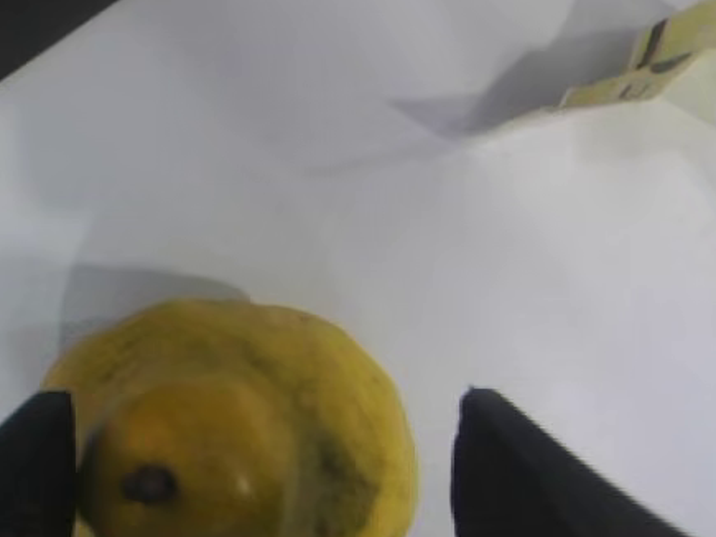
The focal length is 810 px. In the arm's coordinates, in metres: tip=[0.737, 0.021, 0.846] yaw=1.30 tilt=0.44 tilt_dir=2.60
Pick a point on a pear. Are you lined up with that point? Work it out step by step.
Pear: at (251, 476)
Going straight down, the gripper lands at: (266, 447)
Gap right in the image ≈ -0.004 m
Gap up in the image ≈ -0.001 m
Image right, in the arm's axes = (cos(yaw), sin(yaw)) = (cos(1.30), sin(1.30)) = (0.267, 0.964)
Image up, in the arm's axes = (-sin(yaw), cos(yaw)) = (-0.964, 0.267)
Move = gap right × image right + gap up × image up = -0.004 × (0.267, 0.964) + (-0.001) × (-0.964, 0.267) = (0.000, -0.004) m
New position = tip + move = (0.737, 0.021) + (0.000, -0.004) = (0.737, 0.017) m
Distance to move = √(0.000² + (-0.004)²) = 0.004 m
Lined up (within 0.02 m)? 0.004 < 0.02, so yes
